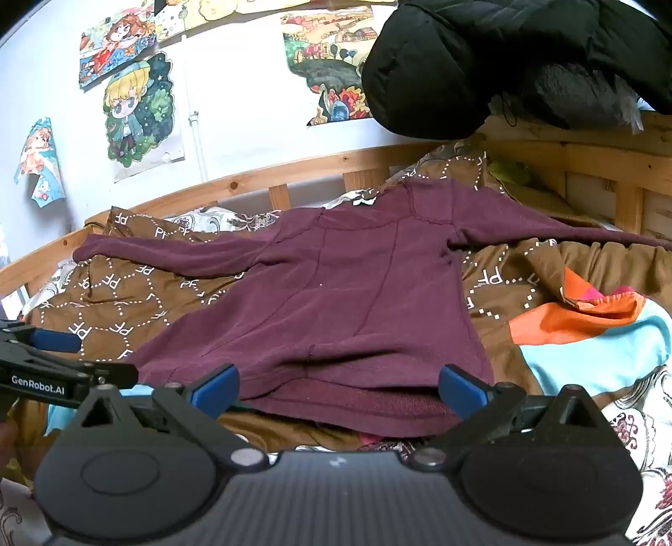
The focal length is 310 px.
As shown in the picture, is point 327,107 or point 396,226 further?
point 327,107

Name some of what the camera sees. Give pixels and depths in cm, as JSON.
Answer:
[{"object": "black puffy jacket", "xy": [483, 63], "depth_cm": 37.5}]

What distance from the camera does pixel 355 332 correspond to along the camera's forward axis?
33.2cm

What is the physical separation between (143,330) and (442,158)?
2.162 ft

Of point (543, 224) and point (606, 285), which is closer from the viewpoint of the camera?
point (606, 285)

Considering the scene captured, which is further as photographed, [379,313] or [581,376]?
[379,313]

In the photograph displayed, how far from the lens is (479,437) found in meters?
0.060

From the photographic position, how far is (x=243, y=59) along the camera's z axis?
62.8 centimetres

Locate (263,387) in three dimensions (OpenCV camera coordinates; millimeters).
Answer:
(-59, 73, 226)

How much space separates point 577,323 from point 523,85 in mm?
425

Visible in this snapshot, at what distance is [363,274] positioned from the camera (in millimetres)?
456

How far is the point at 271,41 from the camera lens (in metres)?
0.614

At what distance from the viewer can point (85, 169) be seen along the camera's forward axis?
0.665 meters

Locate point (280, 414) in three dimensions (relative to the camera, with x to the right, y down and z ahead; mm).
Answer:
(-45, 93, 222)

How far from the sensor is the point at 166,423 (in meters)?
0.069

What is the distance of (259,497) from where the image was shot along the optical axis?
4.3 centimetres

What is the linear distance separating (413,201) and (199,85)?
653 millimetres

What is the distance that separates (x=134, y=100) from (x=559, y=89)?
1000 mm
